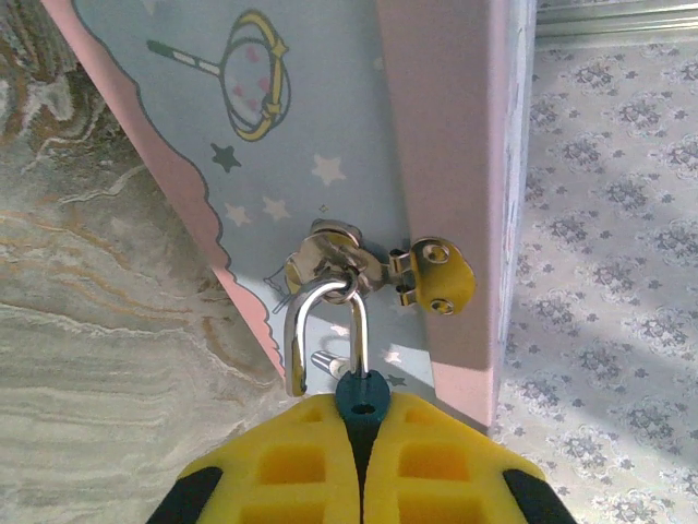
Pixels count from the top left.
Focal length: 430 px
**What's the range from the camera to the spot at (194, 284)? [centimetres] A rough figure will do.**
13cm

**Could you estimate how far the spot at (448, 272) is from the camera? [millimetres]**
84mm

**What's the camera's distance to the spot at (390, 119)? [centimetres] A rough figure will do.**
7cm

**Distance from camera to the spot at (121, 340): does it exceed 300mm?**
no

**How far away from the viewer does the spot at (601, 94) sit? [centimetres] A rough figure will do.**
61cm

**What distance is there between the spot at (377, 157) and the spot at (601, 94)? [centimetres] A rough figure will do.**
68cm

